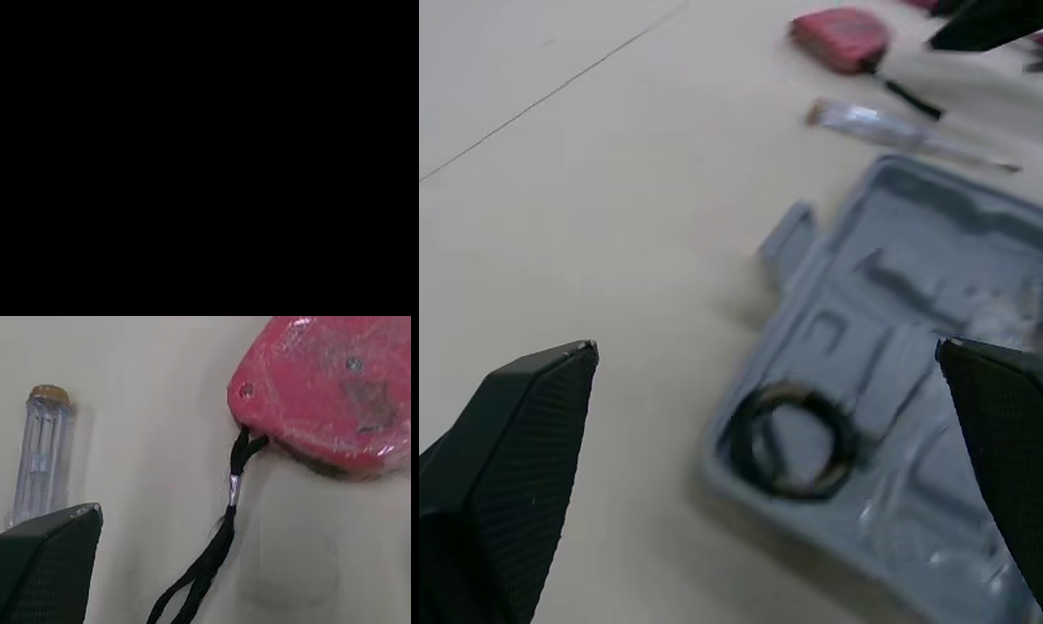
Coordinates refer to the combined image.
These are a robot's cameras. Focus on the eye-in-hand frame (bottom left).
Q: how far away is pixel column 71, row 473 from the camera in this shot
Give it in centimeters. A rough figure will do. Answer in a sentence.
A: In this image, the depth of pixel column 71, row 473 is roughly 16 cm.
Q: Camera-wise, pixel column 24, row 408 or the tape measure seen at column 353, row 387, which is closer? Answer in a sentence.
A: Pixel column 24, row 408 and the tape measure seen at column 353, row 387 differ in depth, and the closer of them is the tape measure seen at column 353, row 387.
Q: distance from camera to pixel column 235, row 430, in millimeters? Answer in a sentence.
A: Pixel column 235, row 430 appears at a camera distance of 153 mm.
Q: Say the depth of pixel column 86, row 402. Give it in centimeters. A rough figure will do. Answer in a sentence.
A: The distance between the lens and pixel column 86, row 402 is 16 cm.
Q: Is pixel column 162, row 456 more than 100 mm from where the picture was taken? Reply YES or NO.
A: YES
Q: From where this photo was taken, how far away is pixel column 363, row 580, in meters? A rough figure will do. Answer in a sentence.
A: From the viewpoint of this photo, pixel column 363, row 580 is 0.13 m away.
